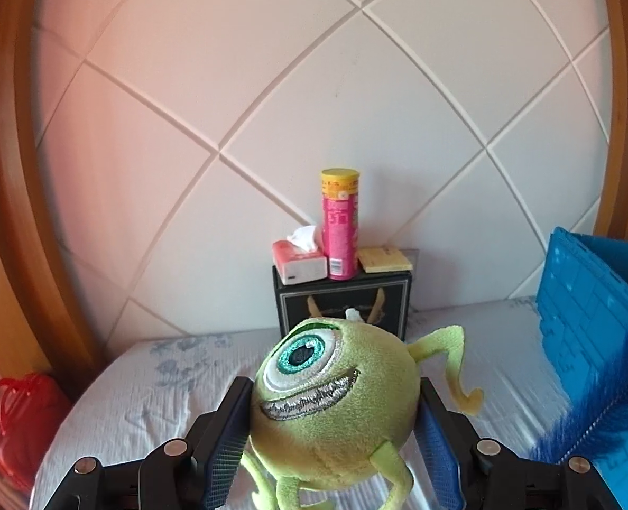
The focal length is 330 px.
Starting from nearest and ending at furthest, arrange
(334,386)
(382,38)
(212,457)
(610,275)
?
(212,457)
(334,386)
(610,275)
(382,38)

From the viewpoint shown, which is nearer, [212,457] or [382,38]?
[212,457]

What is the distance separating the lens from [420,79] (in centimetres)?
60.1

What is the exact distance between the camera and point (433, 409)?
0.09 m

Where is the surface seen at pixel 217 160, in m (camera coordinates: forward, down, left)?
(0.638, -0.198, 0.199)

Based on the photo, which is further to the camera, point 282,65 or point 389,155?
point 389,155

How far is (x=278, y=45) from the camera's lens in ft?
1.81

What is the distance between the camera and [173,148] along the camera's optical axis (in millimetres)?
614

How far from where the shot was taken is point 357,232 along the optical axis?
0.61 m

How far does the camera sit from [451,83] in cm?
60.5

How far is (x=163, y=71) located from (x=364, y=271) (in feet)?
1.96

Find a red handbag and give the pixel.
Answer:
(17,413)

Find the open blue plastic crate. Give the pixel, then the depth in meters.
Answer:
(599, 318), 0.384 meters

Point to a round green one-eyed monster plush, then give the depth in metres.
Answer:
(334,402), 0.087 metres

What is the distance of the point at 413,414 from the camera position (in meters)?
0.09

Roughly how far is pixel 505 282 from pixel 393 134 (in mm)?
542

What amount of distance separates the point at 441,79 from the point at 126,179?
0.71 meters

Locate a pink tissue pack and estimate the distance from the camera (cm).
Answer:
[300, 260], 61.2 cm

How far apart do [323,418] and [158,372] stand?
72.1 centimetres

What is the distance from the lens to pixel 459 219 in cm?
74.2

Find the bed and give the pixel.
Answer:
[192,392]

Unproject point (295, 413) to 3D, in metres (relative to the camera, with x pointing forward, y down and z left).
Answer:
(0.088, 0.046, 0.006)
